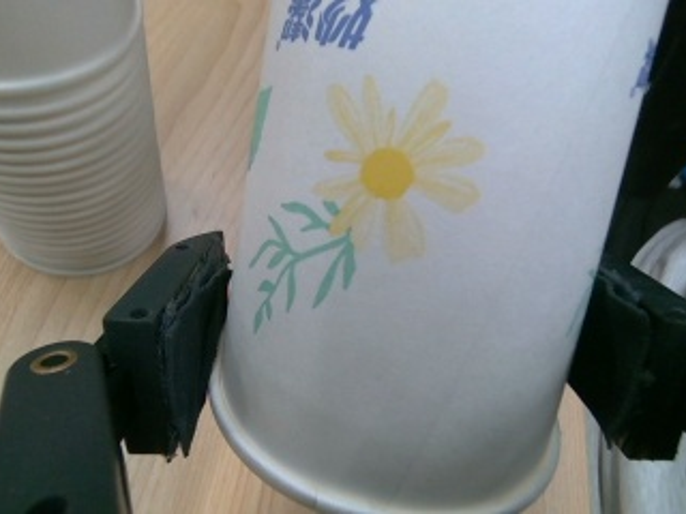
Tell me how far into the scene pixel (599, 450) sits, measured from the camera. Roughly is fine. ~22 cm.
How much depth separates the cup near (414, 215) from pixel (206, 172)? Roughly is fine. ~18 cm.
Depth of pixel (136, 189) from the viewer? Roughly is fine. ~18 cm.
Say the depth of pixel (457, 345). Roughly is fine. ~6 cm.
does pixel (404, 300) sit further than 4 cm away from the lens Yep.
